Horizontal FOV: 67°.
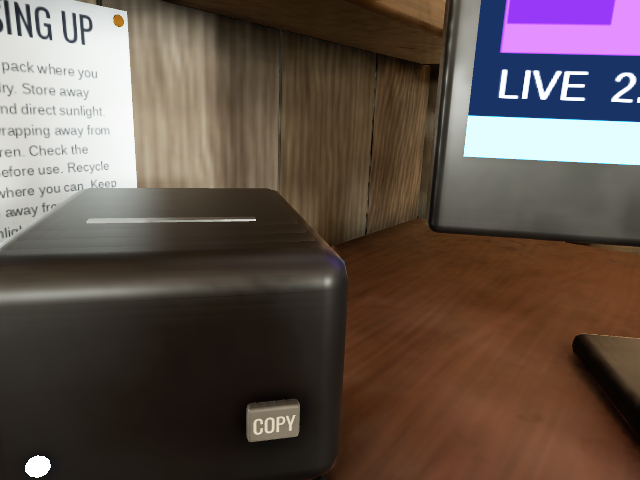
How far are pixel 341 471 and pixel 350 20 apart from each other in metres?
0.383

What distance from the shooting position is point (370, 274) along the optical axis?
550mm

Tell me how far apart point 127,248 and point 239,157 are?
12.48 inches

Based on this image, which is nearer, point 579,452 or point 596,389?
point 579,452

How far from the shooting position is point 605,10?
23.7 cm

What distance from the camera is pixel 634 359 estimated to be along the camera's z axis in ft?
1.086

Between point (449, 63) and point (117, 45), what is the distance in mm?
258

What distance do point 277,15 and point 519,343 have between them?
1.167 ft

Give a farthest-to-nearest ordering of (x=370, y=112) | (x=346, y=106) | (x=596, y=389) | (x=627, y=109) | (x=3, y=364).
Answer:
(x=370, y=112) > (x=346, y=106) > (x=596, y=389) > (x=627, y=109) > (x=3, y=364)

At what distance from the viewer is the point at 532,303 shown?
0.481 metres

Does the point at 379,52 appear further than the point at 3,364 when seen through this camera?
Yes

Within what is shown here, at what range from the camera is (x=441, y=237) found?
0.735 metres

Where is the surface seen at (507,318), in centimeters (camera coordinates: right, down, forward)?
(17.2, 7.2, 44.2)

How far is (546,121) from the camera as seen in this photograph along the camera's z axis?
0.829 ft

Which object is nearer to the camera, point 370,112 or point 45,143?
point 45,143

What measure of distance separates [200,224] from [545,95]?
0.188 m

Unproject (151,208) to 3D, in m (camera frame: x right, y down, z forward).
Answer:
(-0.094, -0.018, 0.268)

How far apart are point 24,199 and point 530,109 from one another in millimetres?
330

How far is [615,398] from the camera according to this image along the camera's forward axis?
300mm

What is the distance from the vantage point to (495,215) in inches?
10.58

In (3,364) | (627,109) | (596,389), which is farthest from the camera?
(596,389)

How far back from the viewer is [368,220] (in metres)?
0.735

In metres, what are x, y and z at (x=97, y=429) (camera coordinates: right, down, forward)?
(-0.086, 0.074, 0.188)
